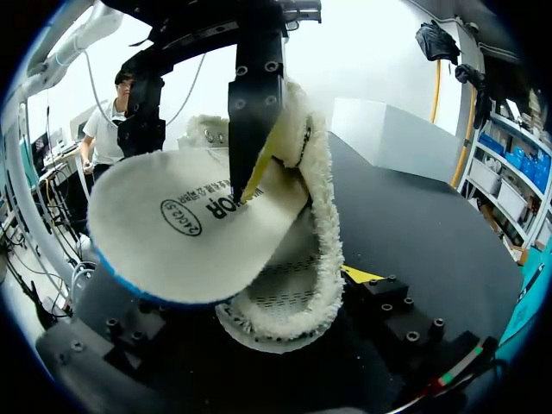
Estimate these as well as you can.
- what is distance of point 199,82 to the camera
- 96.3 centimeters
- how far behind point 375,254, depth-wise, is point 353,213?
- 5.3 centimeters
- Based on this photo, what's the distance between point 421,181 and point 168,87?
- 151.7 centimeters
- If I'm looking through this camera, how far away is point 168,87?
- 93.0 centimeters
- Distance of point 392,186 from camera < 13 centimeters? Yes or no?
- no
